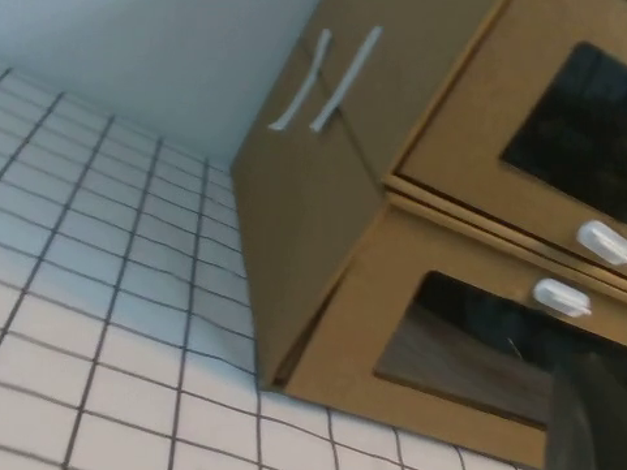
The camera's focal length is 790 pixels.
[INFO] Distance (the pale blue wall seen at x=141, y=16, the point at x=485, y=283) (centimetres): 41.9
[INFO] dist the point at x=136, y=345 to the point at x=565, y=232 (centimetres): 25.5
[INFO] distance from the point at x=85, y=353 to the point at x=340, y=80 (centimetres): 26.7
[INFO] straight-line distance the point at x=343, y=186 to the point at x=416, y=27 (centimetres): 10.4
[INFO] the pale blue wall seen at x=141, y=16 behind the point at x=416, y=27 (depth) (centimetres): 23.6
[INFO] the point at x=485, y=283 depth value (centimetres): 46.2
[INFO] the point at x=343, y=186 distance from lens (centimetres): 48.0
